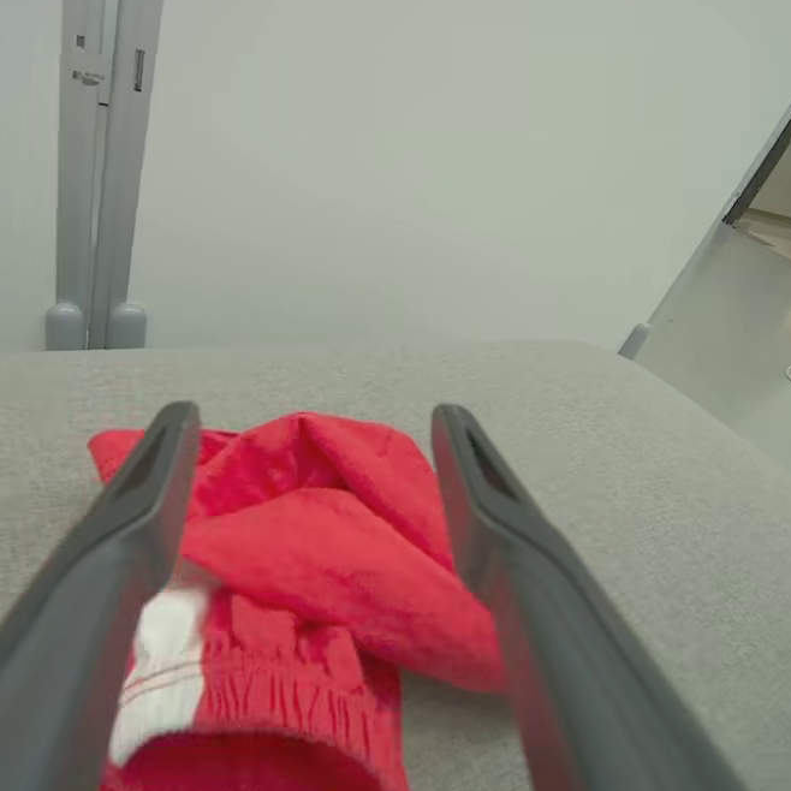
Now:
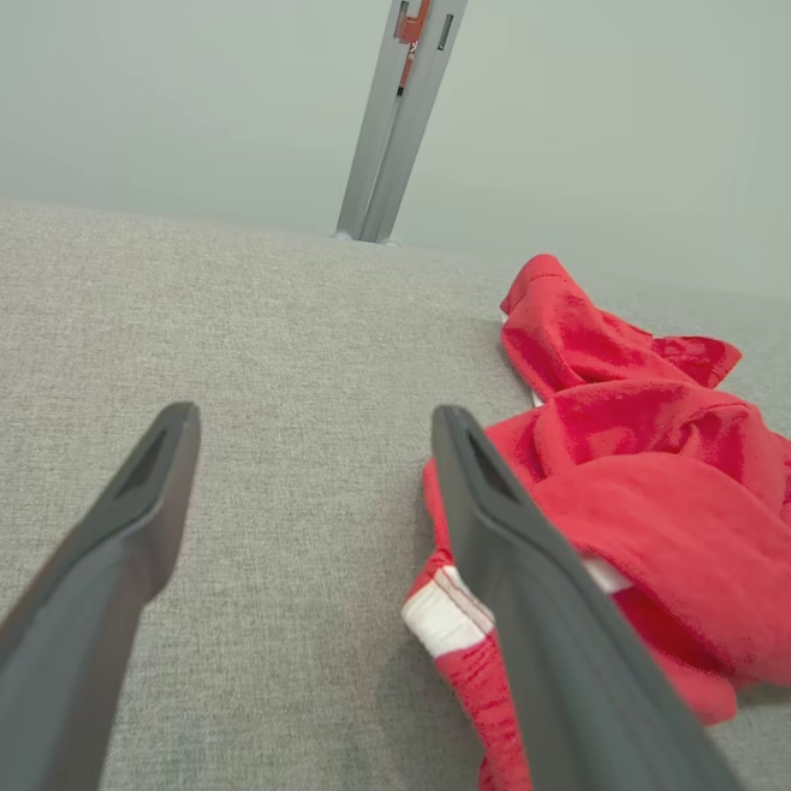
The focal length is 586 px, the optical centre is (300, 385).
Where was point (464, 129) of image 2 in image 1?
[187, 178]
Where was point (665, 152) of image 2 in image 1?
[407, 186]
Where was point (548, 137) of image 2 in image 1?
[284, 181]
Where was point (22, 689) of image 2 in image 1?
on the gripper
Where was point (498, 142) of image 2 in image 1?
[229, 190]
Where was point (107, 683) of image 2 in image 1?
on the gripper
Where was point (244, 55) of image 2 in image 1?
out of view
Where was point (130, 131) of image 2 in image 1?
out of view
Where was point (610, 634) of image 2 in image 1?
on the gripper
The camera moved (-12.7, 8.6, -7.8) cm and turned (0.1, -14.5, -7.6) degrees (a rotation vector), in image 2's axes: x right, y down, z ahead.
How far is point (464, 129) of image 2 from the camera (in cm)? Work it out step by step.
Match in image 1: (187, 178)
Lens distortion: small
Corrected for the turn = (187, 178) rotated by (-0.1, 14.5, 7.6) degrees = (364, 178)
Shift in x = 364 - 464 = -100 px
Pixels from centre = 364 - 300 = 64 px
Depth = (focal length * move right - pixels from centre * move ahead) / shift = (586 * (-12.7) - 64 * (-7.8)) / (-100) = (-7442.2 - (-499.2)) / (-100) = -6943 / (-100) = 69.4 cm
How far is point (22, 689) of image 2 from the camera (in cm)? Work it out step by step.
Match in image 1: it moves with the camera, so can't triangulate
Depth by eye ≈ 5.8 cm
